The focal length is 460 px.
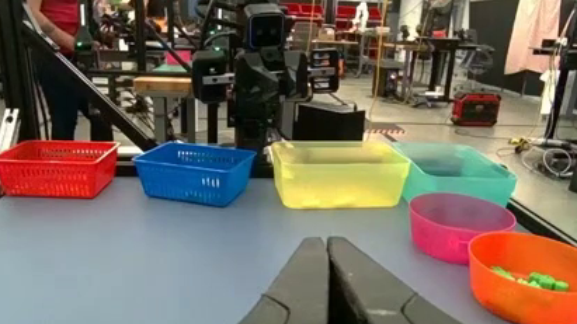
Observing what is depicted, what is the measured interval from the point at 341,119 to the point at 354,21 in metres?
2.645

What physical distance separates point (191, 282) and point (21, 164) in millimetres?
344

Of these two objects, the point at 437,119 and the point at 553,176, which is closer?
the point at 553,176

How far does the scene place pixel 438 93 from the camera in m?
5.785

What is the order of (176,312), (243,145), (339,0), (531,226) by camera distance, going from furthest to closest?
(339,0)
(243,145)
(531,226)
(176,312)

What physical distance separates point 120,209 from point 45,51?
0.922ft

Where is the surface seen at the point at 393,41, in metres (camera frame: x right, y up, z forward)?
(1.190, 1.364, 5.300)

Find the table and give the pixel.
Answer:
(153, 275)

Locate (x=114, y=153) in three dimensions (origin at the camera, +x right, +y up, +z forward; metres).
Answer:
(-0.267, 0.013, 0.696)

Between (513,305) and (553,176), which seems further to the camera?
(553,176)

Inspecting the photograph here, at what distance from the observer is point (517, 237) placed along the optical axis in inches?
18.66

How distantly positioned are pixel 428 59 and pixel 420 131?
3.779ft

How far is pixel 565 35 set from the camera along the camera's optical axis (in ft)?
12.240

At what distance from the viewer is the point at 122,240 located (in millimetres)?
515

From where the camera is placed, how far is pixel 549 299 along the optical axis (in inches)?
14.73

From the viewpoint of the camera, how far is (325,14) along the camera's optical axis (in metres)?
5.307

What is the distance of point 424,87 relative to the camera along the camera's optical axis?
229.51 inches

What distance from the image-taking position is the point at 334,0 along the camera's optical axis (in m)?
5.188
